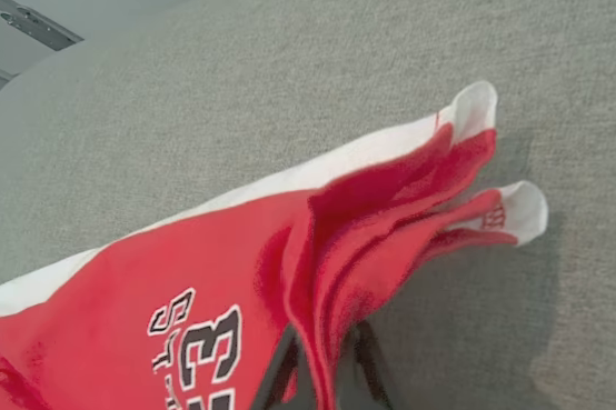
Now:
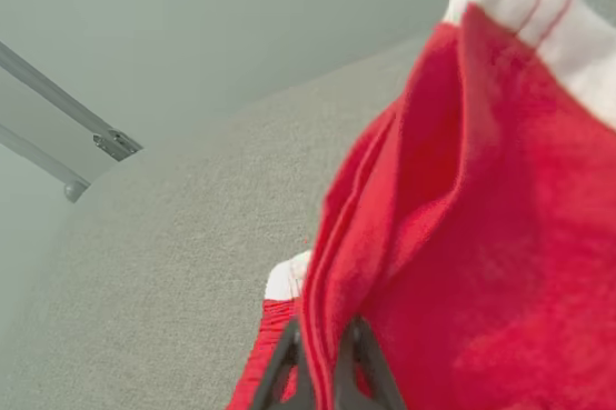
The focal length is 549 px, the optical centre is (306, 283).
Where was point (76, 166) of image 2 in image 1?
out of view
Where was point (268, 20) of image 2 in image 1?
out of view
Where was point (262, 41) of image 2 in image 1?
out of view
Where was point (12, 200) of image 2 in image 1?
out of view
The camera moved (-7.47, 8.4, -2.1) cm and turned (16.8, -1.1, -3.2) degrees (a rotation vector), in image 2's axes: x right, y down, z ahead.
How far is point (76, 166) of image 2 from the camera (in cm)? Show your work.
In image 1: out of view, so can't triangulate
Depth ≈ 102.9 cm
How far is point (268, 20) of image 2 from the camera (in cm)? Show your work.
In image 1: out of view, so can't triangulate
Depth ≈ 67.8 cm
